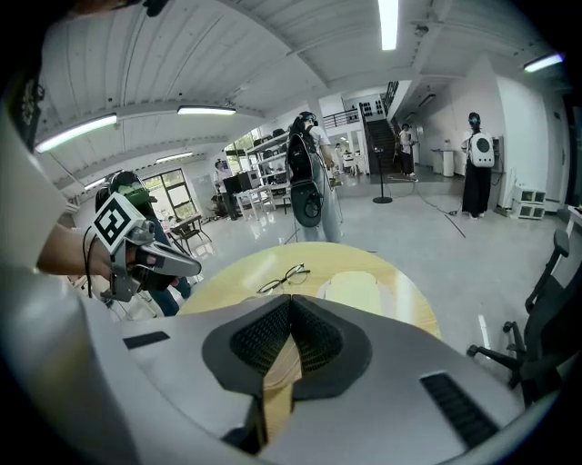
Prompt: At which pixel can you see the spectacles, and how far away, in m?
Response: <281, 280>, 0.4m

